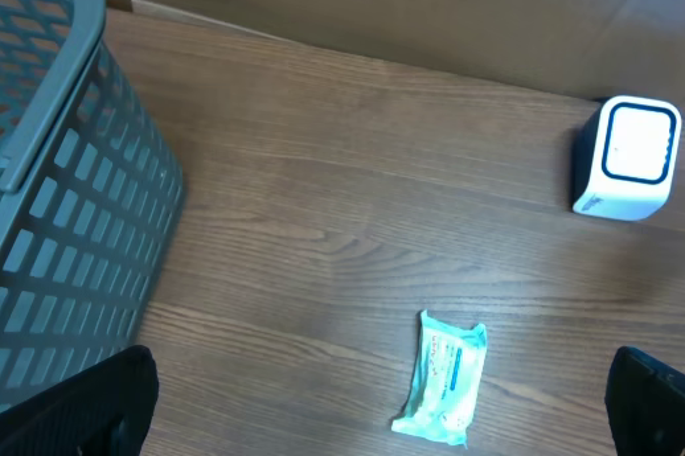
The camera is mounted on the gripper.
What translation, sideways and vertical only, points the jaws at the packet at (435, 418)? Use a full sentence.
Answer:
The in-plane displacement between the gripper axis and the packet amounts to 6.1 cm right and 29.5 cm down.
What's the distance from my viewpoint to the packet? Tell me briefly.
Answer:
The depth of the packet is 42.9 cm.
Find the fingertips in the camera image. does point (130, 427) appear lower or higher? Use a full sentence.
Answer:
Point (130, 427) is lower in the camera image.
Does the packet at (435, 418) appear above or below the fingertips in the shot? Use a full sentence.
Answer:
In the shot, the packet at (435, 418) is below the fingertips.
